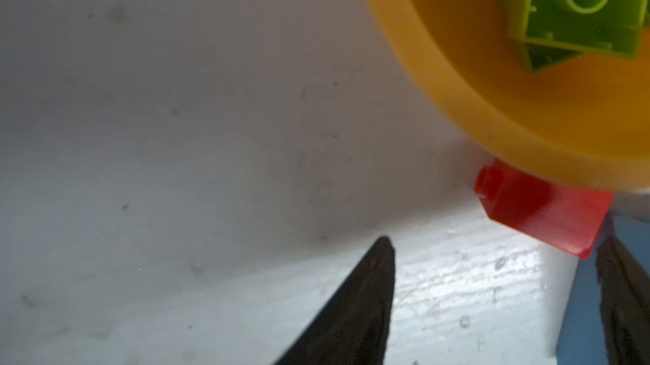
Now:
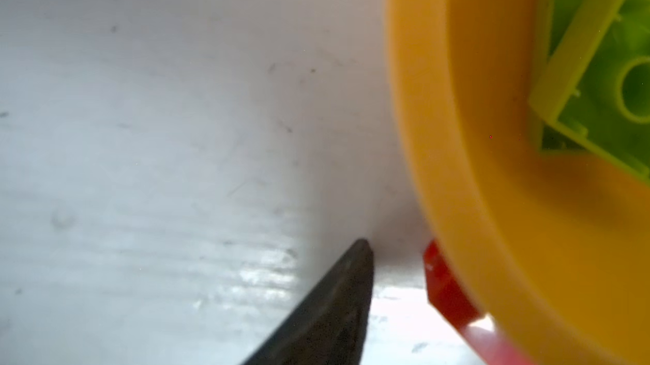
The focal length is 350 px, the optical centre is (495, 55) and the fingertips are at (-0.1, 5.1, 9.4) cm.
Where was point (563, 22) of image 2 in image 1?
out of view
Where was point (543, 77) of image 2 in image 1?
[511, 11]
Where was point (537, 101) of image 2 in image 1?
[512, 31]
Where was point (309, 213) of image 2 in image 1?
[374, 193]
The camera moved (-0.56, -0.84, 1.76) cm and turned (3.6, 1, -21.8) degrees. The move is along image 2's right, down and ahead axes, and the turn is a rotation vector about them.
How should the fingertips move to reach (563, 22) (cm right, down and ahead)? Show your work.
Same point in image 1: out of view, so can't triangulate
Estimated depth ≈ 9.0 cm
Right of the camera = (x − centre x) × depth / focal length = (563 − 495) × 9.0 / 350 = 1.7 cm
Down from the camera = (y − centre y) × depth / focal length = (22 − 55) × 9.0 / 350 = -0.8 cm
From the fingertips = (right, down, depth) − fingertips = (1.7, -0.8, 9.0) − (-0.1, 5.1, 9.4) = (1.8, -5.9, -0.4) cm
Between the fingers? no
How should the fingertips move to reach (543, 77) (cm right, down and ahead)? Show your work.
Same point in image 1: (511, 11)
Lens distortion: small, but non-square pixels can throw off triangulation
Estimated depth ≈ 7.8 cm
Right of the camera = (x − centre x) × depth / focal length = (543 − 495) × 7.8 / 350 = 1.1 cm
Down from the camera = (y − centre y) × depth / focal length = (77 − 55) × 7.8 / 350 = 0.5 cm
From the fingertips = (right, down, depth) − fingertips = (1.1, 0.5, 7.8) − (-0.1, 5.1, 9.4) = (1.2, -4.6, -1.6) cm
Between the fingers? no
